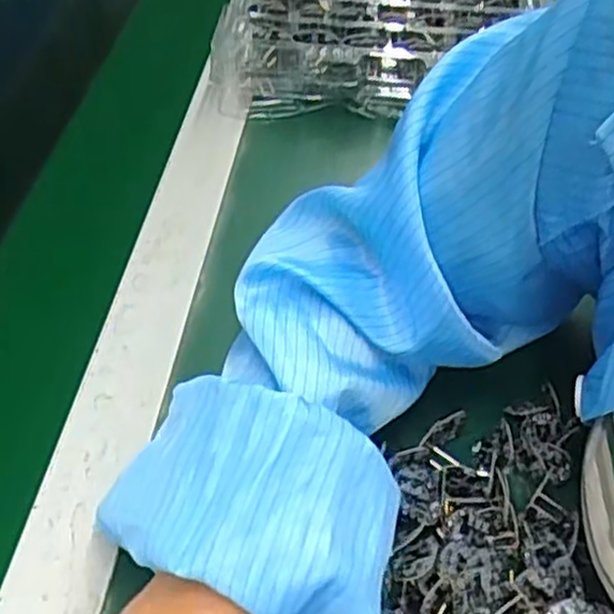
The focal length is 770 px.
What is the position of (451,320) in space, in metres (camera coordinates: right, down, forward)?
(0.071, 0.007, 0.375)

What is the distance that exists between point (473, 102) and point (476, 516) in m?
0.194

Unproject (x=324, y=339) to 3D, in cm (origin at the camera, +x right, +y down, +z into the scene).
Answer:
(0.9, 1.6, 37.7)

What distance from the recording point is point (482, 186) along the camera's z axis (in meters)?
0.321

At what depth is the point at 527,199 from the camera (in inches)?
12.01

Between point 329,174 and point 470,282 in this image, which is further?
point 329,174

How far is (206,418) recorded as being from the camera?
32.7 cm

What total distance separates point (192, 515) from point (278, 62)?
40.6 centimetres

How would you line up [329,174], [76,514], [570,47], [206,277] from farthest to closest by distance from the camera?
[329,174] → [206,277] → [76,514] → [570,47]

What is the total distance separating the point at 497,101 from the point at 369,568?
19.6 cm

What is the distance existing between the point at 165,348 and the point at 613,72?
0.301 m

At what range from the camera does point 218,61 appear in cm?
61.8

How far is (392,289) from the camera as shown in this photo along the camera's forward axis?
0.387 m

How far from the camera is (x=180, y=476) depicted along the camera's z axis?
0.322 meters

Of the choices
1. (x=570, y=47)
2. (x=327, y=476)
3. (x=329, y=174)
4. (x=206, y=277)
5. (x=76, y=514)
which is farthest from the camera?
(x=329, y=174)

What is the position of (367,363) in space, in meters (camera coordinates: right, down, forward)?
(0.031, 0.028, 0.388)

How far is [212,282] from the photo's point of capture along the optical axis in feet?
1.595

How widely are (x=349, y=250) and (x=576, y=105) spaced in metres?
0.161

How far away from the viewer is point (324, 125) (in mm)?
622

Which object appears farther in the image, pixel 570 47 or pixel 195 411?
pixel 195 411

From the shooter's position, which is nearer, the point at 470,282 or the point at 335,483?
the point at 335,483

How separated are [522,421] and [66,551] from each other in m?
0.243

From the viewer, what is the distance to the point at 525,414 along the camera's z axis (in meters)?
0.421
